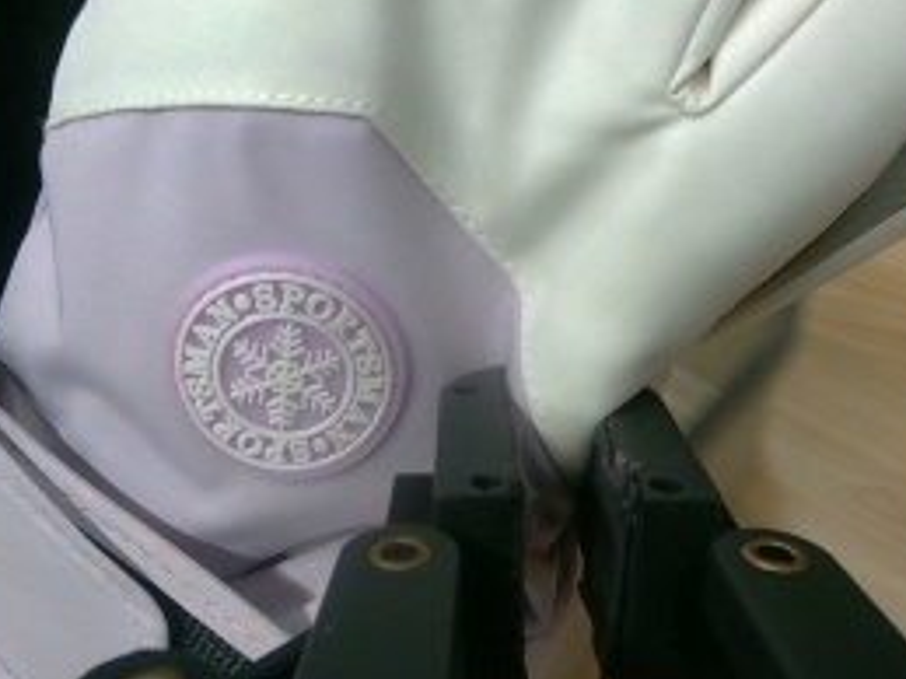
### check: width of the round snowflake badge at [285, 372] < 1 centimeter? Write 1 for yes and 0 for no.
0

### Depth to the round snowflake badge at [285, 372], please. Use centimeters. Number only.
9

